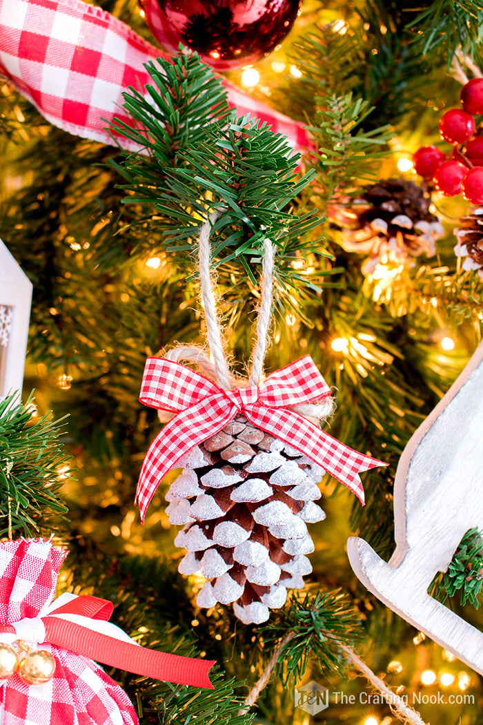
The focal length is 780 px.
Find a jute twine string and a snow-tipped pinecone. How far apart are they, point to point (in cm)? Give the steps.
Jute twine string: pixel (217, 335), depth ~ 28.0 cm
Snow-tipped pinecone: pixel (245, 518), depth ~ 27.7 cm
Offset in the image plane ~ 6.6 cm
Depth offset = 28.0 - 27.7 = 0.3 cm
Straight-line distance = sqrt(offset in the image plane**2 + depth offset**2) = sqrt(6.6**2 + 0.3**2) = 6.6 cm
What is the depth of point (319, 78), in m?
0.357
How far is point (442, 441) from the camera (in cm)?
29.8
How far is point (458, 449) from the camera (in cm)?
29.9
